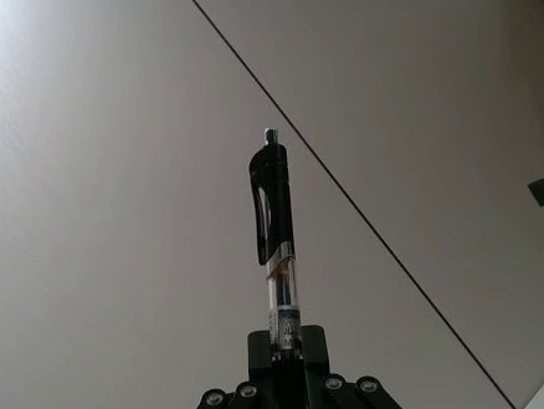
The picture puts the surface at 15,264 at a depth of 20 inches.
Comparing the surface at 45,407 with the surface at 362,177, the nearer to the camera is the surface at 45,407.
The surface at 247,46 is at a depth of 26 inches.
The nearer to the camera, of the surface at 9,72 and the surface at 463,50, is the surface at 9,72.
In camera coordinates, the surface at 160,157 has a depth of 24 inches.
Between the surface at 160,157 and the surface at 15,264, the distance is 8 inches.
